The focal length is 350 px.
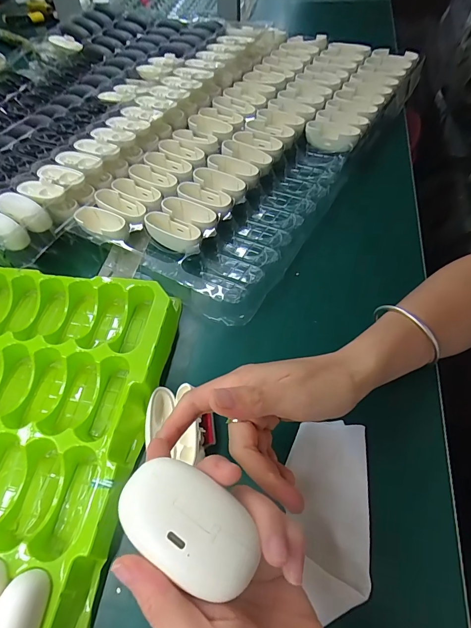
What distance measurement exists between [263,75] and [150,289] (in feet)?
1.49

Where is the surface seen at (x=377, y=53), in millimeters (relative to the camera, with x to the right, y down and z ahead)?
(227, -417, 611)

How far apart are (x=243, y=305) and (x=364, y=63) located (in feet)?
1.65

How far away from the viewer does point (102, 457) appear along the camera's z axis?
0.24m

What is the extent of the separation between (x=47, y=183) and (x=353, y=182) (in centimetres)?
36.7

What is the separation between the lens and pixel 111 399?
0.29m

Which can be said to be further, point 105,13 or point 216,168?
point 105,13

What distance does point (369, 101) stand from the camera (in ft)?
1.72

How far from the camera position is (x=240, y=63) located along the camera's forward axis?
584 millimetres

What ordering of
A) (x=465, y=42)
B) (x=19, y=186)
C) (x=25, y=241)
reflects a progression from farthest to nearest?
1. (x=465, y=42)
2. (x=19, y=186)
3. (x=25, y=241)

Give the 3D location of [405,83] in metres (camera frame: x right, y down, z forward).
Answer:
(0.254, -0.343, 0.570)

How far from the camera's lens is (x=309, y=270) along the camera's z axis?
15.26 inches

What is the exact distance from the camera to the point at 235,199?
41.7 centimetres

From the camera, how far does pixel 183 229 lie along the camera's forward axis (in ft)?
1.30

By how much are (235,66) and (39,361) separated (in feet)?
1.76

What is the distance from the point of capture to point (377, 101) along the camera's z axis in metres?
0.52

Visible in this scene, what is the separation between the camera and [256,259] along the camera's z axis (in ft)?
1.24

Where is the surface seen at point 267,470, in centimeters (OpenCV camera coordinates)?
(1.9, 9.2, 20.2)

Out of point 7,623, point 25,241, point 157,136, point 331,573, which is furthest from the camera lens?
point 157,136

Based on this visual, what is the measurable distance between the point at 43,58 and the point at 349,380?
0.81m

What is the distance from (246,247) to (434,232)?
1178mm

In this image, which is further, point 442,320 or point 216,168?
point 216,168

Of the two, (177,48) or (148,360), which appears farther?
(177,48)
